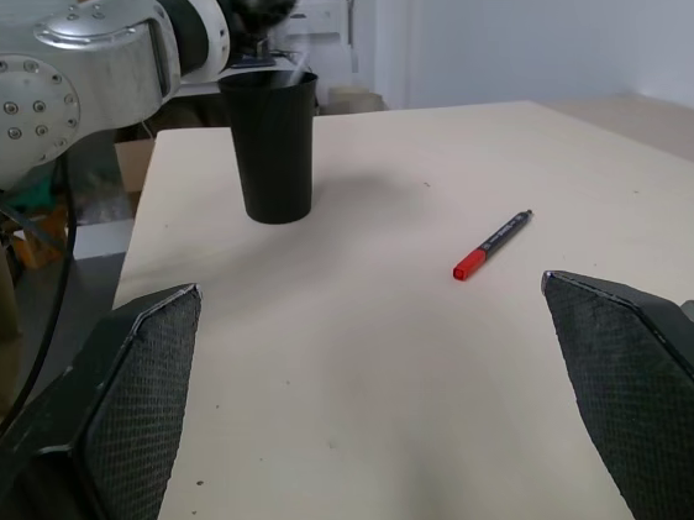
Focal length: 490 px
dist the black cup at (272, 143) to pixel (483, 442): 25.8 cm
measured distance pixel (169, 463) to pixel (332, 448): 14.4 cm
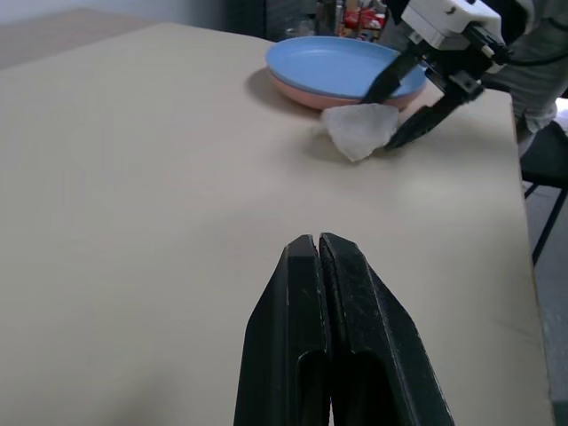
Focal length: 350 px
dist pixel (373, 329) to the pink plate at (308, 99): 32.7 cm
measured distance pixel (502, 162) to pixel (362, 165): 13.7 cm
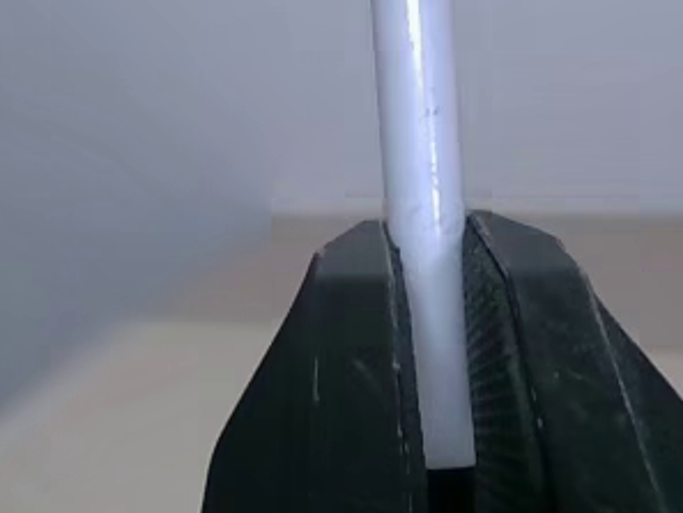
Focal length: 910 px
dist the white marker at (408, 70) to pixel (444, 251): 2.1 cm
measured distance pixel (95, 189) to pixel (398, 431): 85.0 cm
